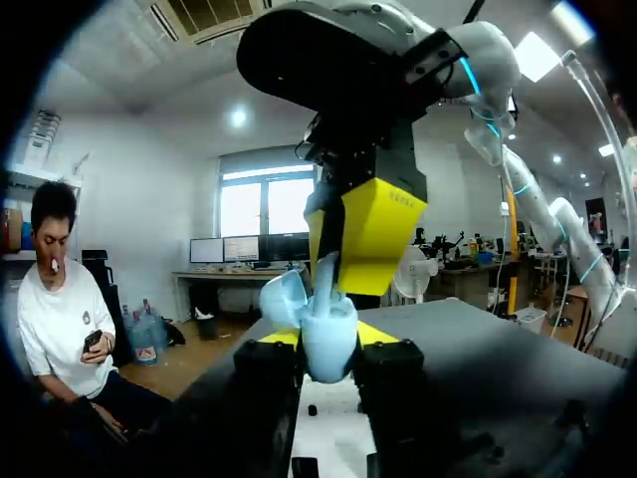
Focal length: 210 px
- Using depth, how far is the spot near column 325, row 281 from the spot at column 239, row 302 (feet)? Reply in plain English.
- It comes to 10.1 feet.
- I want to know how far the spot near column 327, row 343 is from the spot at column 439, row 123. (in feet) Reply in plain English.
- Around 10.8 feet.
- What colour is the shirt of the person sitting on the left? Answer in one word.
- White
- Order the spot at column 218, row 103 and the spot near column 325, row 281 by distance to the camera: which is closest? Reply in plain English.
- I'd say the spot near column 325, row 281.
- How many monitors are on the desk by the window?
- Three monitors
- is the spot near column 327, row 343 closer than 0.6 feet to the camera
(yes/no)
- yes
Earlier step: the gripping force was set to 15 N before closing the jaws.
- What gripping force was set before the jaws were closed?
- The gripping force was set to 15 N.
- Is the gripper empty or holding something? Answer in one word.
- Holding
